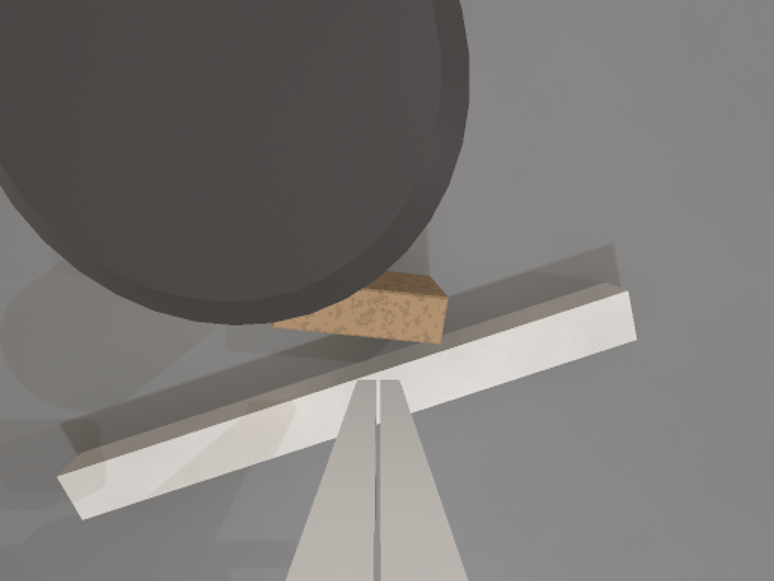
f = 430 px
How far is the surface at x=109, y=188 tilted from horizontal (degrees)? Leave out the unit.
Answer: 0
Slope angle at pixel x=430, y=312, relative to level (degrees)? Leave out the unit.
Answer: 0
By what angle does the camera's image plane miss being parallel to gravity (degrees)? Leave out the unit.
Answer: 76
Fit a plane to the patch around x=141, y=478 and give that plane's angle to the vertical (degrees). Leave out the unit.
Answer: 90
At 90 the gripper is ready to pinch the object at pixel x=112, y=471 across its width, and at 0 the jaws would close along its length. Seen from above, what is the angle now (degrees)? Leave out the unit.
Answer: 18
